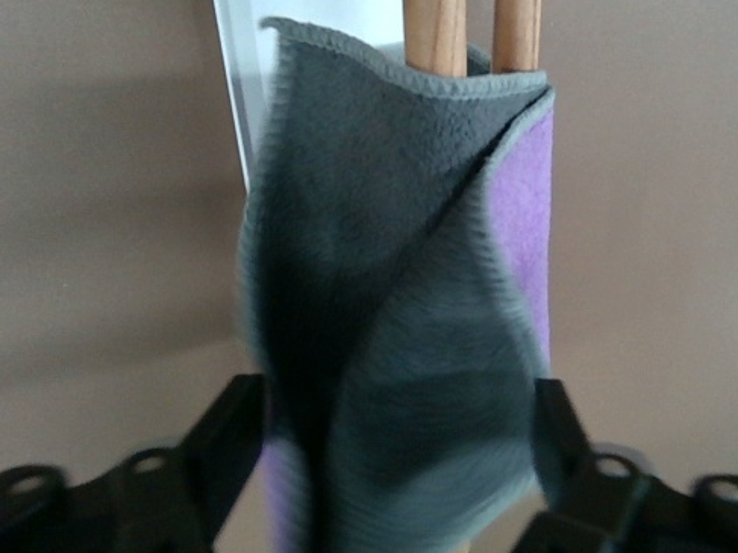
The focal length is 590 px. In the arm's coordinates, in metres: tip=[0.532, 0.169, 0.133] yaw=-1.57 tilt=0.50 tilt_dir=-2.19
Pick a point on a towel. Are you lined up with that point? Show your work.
Towel: pixel (396, 231)
Spot straight below the gripper: (399, 422)
Error right in the image ≈ 0.005 m
Error up in the image ≈ 0.054 m
Image right, in the arm's axes = (cos(yaw), sin(yaw)) = (cos(-1.57), sin(-1.57)) = (0.001, -1.000)
Image up, in the arm's axes = (-sin(yaw), cos(yaw)) = (1.000, 0.001)
Move = error right * image right + error up * image up = 0.005 * (0.001, -1.000) + 0.054 * (1.000, 0.001) = (0.054, -0.005) m
Goal = tip + move = (0.532, 0.169) + (0.054, -0.005) = (0.586, 0.164) m
Length of the move = sqrt(0.054^2 + (-0.005)^2) = 0.054 m
Lined up (within 0.02 m)? 0.054 >= 0.02, so no
